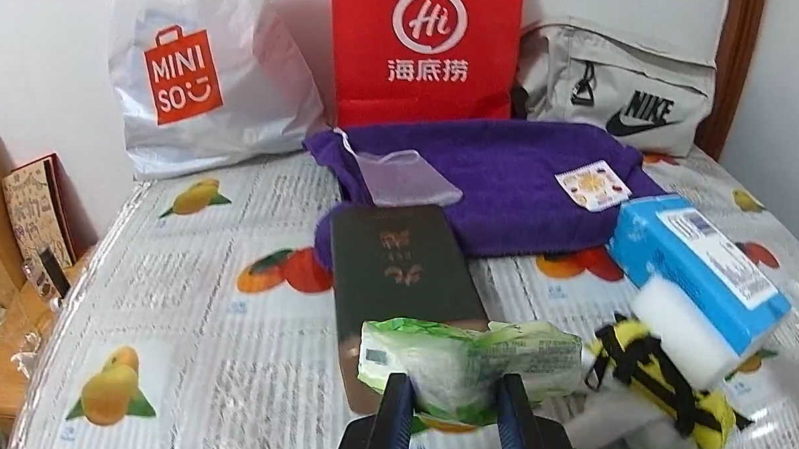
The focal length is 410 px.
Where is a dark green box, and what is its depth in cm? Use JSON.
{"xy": [400, 266], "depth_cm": 23.1}
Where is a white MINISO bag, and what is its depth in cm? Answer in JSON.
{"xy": [194, 60], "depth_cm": 30.1}
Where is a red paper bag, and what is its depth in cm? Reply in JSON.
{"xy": [427, 27], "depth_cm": 41.0}
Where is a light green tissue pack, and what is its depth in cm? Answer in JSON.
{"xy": [466, 365], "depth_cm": 11.0}
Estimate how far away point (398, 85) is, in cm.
45.8
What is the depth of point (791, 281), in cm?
36.6
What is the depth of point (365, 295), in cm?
21.3
